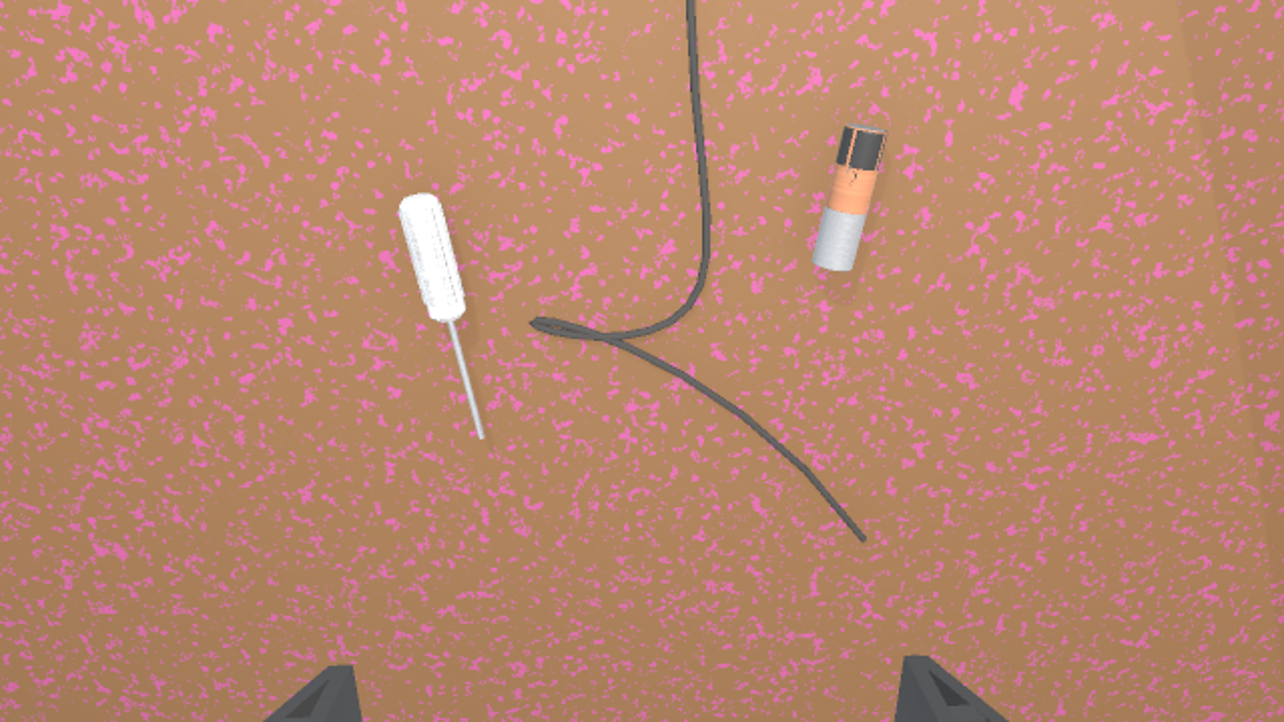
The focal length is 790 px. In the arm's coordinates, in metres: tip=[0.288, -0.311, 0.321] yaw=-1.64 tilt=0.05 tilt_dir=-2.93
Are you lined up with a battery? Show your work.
Battery: at (849, 197)
Going straight down, the gripper lands at: (617, 231)
Gap right in the image ≈ 0.114 m
Gap up in the image ≈ 0.022 m
Image right, in the arm's axes = (cos(yaw), sin(yaw)) = (cos(-1.64), sin(-1.64)) = (-0.069, -0.998)
Image up, in the arm's axes = (-sin(yaw), cos(yaw)) = (0.998, -0.069)
Move = gap right * image right + gap up * image up = 0.114 * (-0.069, -0.998) + 0.022 * (0.998, -0.069) = (0.014, -0.115) m
New position = tip + move = (0.288, -0.311) + (0.014, -0.115) = (0.302, -0.426) m
Distance to move = sqrt(0.014^2 + (-0.115)^2) = 0.116 m
Lined up (within 0.02 m)? 0.116 >= 0.02, so no
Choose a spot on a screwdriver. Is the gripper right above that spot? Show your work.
Screwdriver: at (436, 271)
Going straight down, the gripper lands at: (617, 231)
Gap right in the image ≈ -0.091 m
Gap up in the image ≈ -0.014 m
Image right, in the arm's axes = (cos(yaw), sin(yaw)) = (cos(-1.64), sin(-1.64)) = (-0.069, -0.998)
Image up, in the arm's axes = (-sin(yaw), cos(yaw)) = (0.998, -0.069)
Move = gap right * image right + gap up * image up = -0.091 * (-0.069, -0.998) + (-0.014) * (0.998, -0.069) = (-0.008, 0.092) m
New position = tip + move = (0.288, -0.311) + (-0.008, 0.092) = (0.280, -0.219) m
Distance to move = sqrt((-0.008)^2 + 0.092^2) = 0.092 m
Lined up (within 0.02 m)? 0.092 >= 0.02, so no
